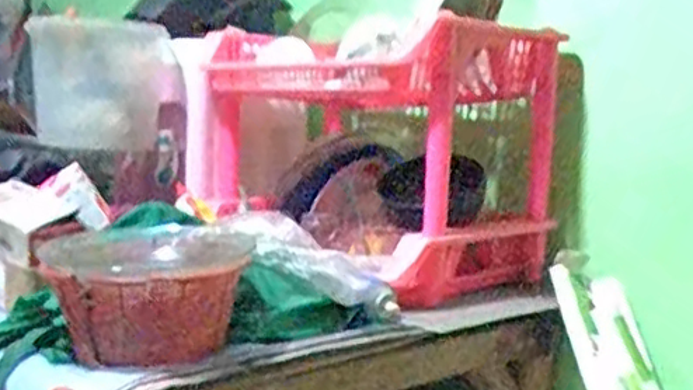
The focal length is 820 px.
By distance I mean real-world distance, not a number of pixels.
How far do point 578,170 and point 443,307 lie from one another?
1.003 ft

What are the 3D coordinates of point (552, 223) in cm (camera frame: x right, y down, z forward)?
(28.6, 4.0, 115.1)

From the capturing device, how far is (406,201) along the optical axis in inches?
43.68

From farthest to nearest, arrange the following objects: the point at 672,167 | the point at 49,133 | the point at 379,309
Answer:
1. the point at 49,133
2. the point at 672,167
3. the point at 379,309

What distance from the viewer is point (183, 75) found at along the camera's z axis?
4.083 ft

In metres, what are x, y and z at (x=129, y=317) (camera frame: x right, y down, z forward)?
(-0.195, 0.111, 0.735)

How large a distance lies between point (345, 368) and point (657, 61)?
1.830 ft

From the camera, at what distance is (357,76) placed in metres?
0.998

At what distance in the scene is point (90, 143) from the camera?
1.276m

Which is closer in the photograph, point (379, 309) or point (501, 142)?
point (379, 309)

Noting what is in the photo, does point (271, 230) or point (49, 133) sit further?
point (49, 133)

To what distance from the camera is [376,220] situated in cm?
110.6

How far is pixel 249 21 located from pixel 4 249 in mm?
557

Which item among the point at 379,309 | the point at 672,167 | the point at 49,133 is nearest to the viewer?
the point at 379,309

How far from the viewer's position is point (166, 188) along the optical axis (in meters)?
1.354

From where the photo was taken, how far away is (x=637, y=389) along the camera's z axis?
100.3 cm

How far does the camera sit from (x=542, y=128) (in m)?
1.162

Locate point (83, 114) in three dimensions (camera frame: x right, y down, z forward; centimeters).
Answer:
(-39.3, -12.1, 122.2)

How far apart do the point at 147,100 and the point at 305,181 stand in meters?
0.272

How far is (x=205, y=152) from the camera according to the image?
1.249 m

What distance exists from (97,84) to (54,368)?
0.541 m

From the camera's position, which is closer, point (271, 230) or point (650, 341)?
point (271, 230)

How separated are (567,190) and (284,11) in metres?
0.593
